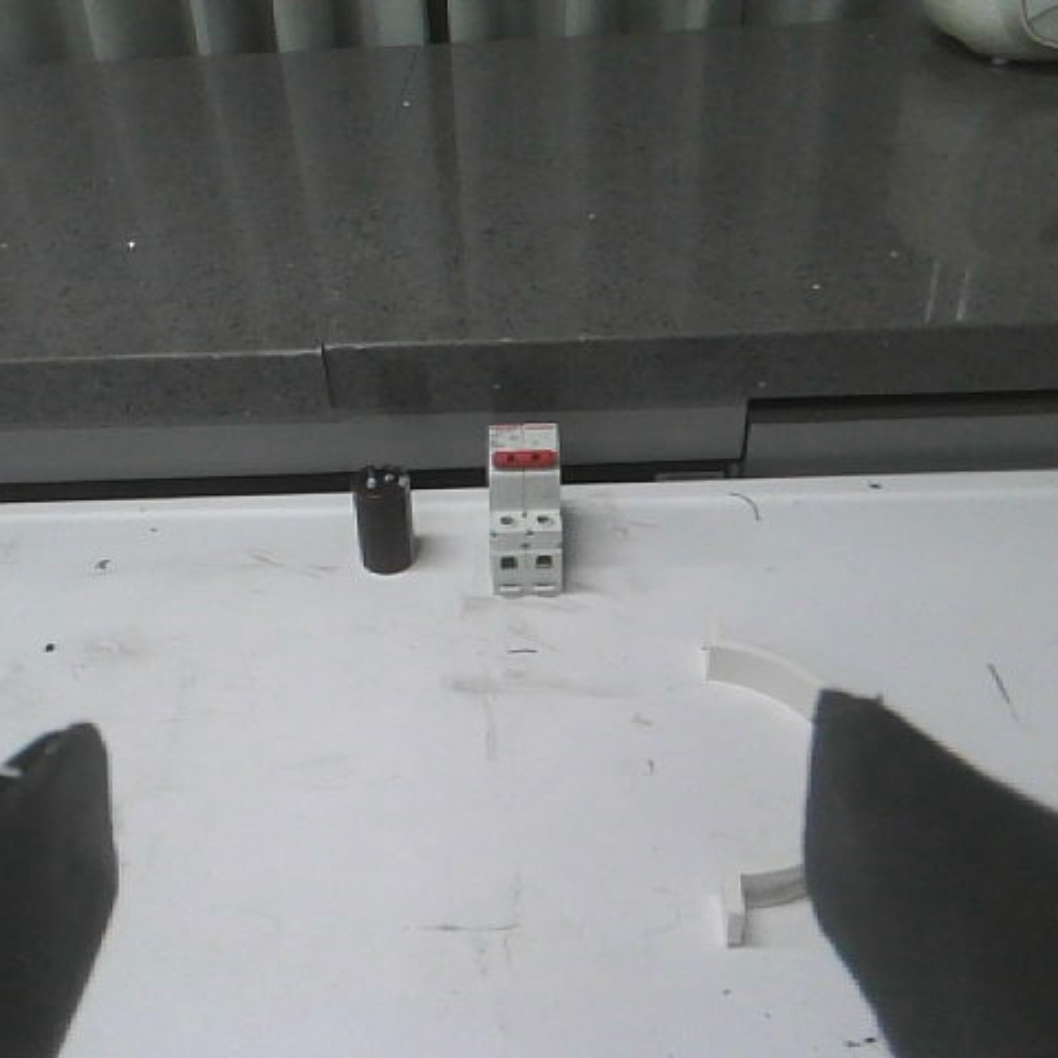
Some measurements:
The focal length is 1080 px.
**Question:** What size is the breaker along its longest edge? A rough figure will do. Say it as you would aloud.
**Answer:** eight centimetres

**Question:** How far does the cylinder at (384, 519) sit from the breaker at (523, 510)? A rough figure will do. Say it as you would aloud.
**Answer:** seven centimetres

**Question:** The breaker — how wide is it in reality? A rough figure will do. Say it as you would aloud.
**Answer:** three centimetres

**Question:** What's the physical length of the cylinder? A rough figure will do. Say it as you would aloud.
**Answer:** six centimetres

**Question:** I need the width of the cylinder. A rough figure will do. Say it as you would aloud.
**Answer:** three centimetres

